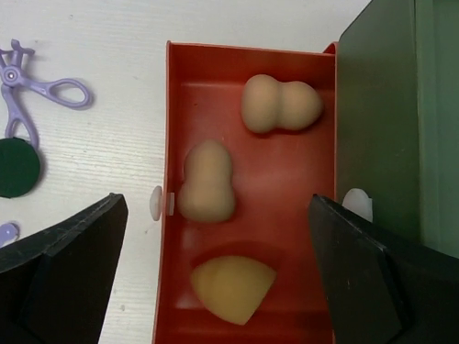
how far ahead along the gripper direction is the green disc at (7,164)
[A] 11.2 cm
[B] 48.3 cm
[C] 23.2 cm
A
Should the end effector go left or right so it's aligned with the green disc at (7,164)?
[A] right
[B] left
B
